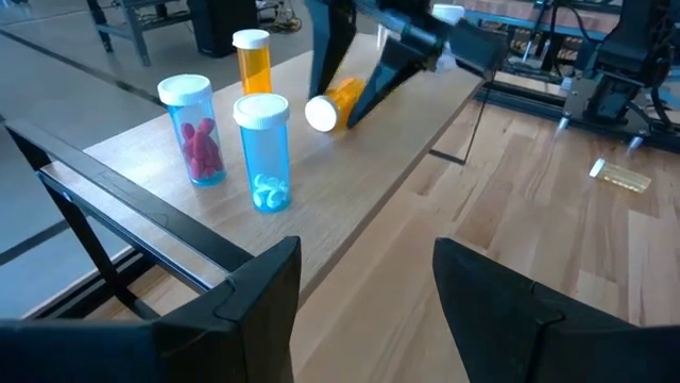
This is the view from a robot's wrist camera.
[request] On a centred gripper, which side is a bumper pad against the white cap near column 185, row 89 least needed, left or right?
[reply] Right.
[request] Which horizontal direction in the image must a gripper holding the white cap near column 185, row 89 go to deliver it to the yellow bottle near column 329, row 106, right or left?
[reply] Right.
